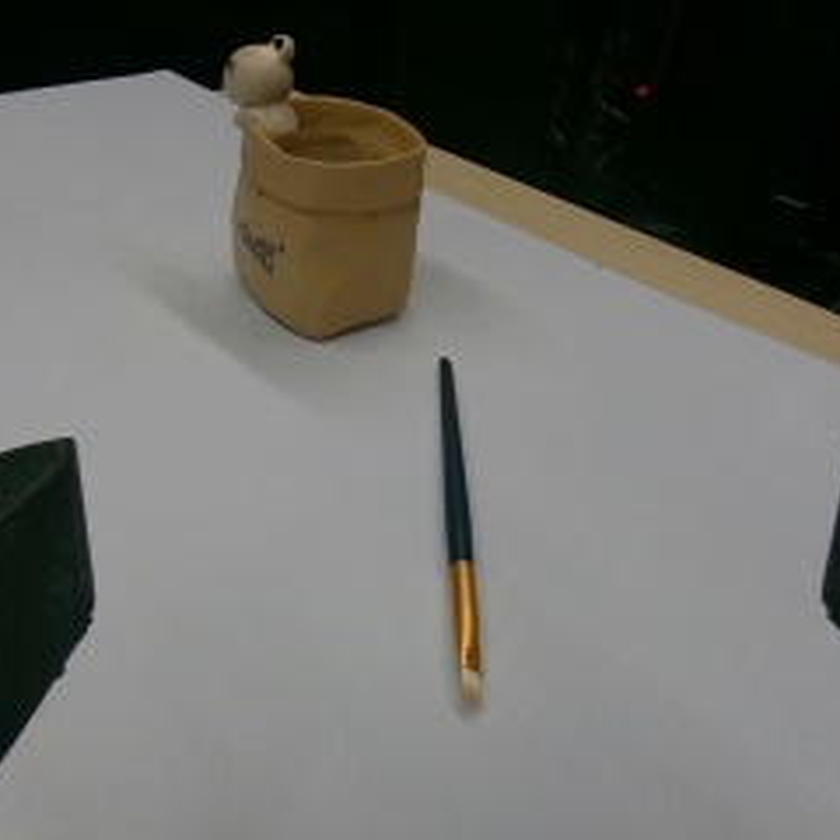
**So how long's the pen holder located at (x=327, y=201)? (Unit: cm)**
Roughly 10.5 cm.

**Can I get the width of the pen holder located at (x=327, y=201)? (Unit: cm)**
Roughly 7.2 cm.

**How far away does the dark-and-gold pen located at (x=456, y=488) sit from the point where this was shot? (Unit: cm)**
Roughly 24.4 cm.

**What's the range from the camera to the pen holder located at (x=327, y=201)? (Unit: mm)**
Roughly 276 mm.

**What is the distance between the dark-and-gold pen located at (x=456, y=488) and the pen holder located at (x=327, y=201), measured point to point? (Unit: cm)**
Roughly 11.5 cm.

